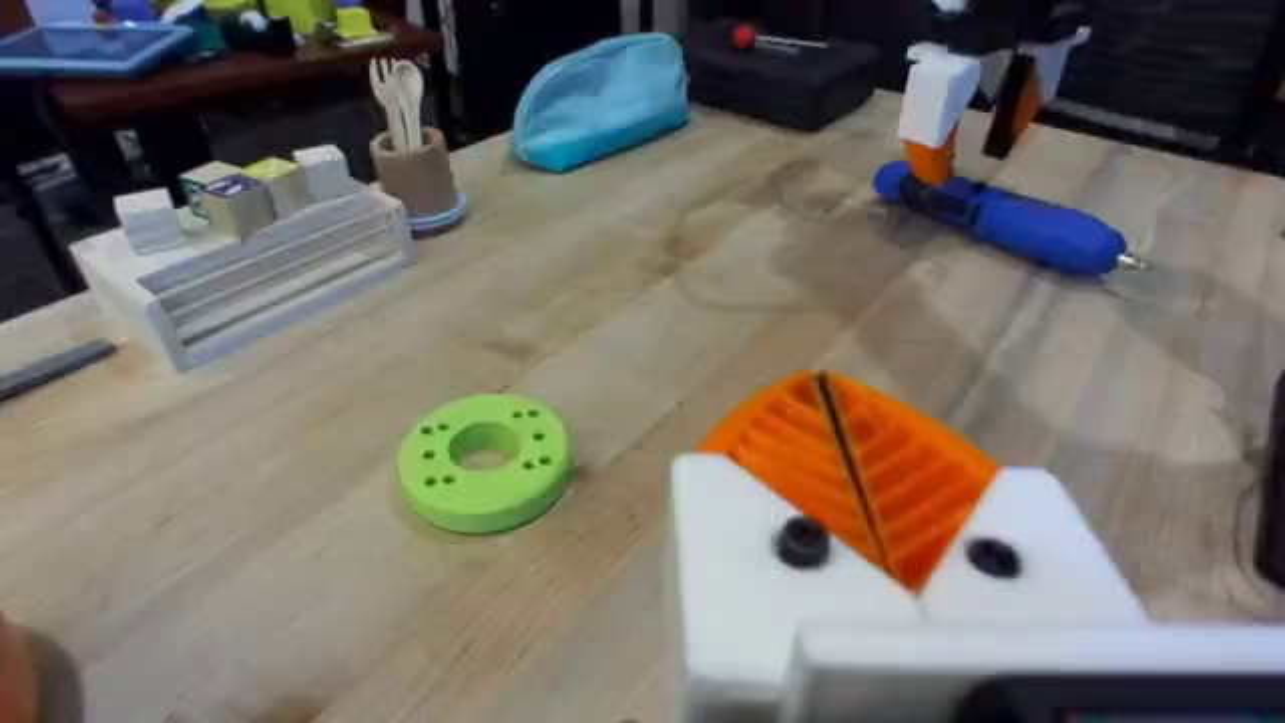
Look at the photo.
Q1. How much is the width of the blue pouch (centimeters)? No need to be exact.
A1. 10 cm

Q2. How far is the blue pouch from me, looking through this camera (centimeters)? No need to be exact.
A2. 72 cm

